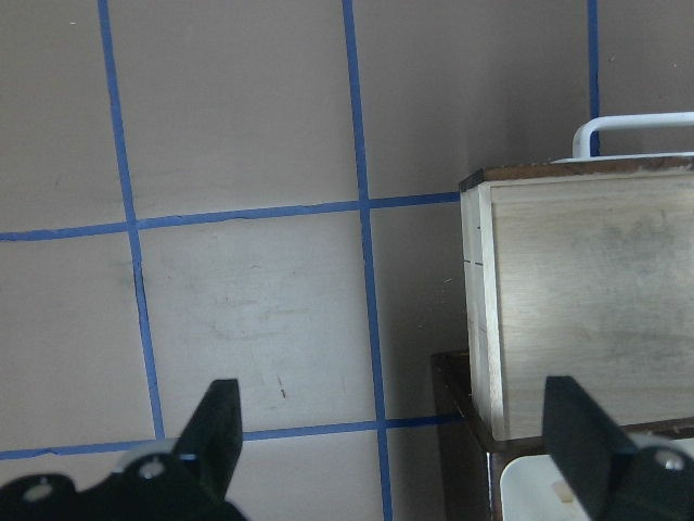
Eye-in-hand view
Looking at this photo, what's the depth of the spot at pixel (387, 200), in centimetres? 51.7
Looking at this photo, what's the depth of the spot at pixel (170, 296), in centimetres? 52.2
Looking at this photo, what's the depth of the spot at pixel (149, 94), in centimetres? 50.8
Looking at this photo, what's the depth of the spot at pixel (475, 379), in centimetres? 41.2
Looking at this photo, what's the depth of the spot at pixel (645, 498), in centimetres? 9.5
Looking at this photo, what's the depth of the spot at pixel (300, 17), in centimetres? 50.2
